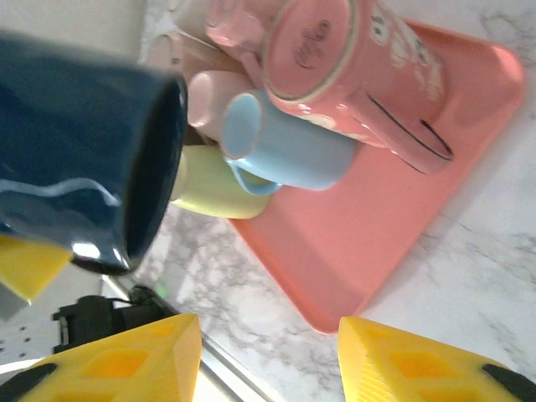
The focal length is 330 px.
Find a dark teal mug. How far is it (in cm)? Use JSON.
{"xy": [94, 123], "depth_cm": 11.0}
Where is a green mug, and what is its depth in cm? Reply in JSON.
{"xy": [207, 188], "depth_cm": 33.1}
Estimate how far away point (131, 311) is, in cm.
53.4
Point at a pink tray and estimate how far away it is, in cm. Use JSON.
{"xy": [330, 244], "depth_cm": 31.7}
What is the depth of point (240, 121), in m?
0.267
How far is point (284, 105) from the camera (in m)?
0.211
